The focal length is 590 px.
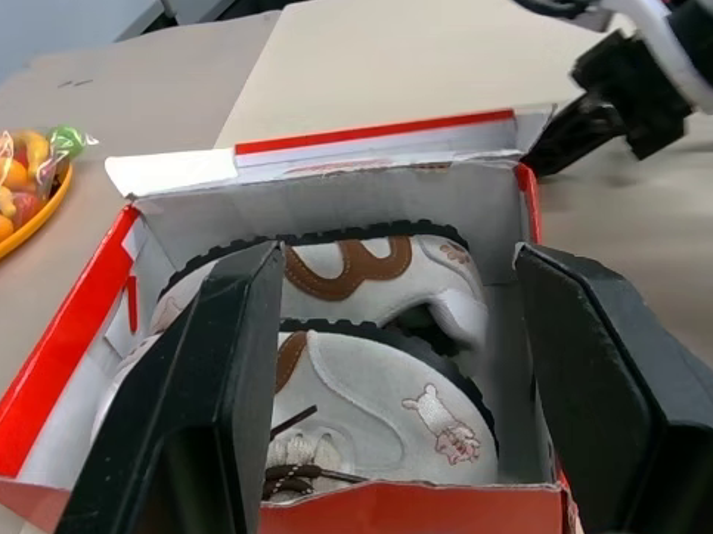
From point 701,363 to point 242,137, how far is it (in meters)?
0.492

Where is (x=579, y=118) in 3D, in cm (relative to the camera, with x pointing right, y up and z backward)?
(12.5, 8.3, -32.3)

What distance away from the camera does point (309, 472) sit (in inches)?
8.29

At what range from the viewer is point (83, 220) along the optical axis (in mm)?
480

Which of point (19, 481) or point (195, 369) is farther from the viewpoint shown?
point (19, 481)

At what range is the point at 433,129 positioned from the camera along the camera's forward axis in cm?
33.4

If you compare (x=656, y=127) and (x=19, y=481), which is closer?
(x=19, y=481)

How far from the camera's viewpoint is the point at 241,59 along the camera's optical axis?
0.656 m

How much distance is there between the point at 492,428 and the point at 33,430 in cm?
18.4

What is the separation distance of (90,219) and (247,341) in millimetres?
461

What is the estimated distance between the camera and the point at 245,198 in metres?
0.295

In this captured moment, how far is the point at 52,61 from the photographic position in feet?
2.724

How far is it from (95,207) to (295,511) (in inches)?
14.94

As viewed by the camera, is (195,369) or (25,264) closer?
(195,369)

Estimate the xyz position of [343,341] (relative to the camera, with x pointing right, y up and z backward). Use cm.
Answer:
(-0.5, -2.8, -22.4)

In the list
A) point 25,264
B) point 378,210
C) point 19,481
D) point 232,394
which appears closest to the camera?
point 232,394

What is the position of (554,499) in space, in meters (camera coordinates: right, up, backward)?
(0.060, -0.070, -0.180)

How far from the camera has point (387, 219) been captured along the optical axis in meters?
0.292

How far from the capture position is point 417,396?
0.704 ft

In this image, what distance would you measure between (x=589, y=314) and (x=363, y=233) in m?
0.212

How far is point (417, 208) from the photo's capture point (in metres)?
0.286

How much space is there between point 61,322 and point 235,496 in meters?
0.227

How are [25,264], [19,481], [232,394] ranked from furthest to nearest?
[25,264]
[19,481]
[232,394]
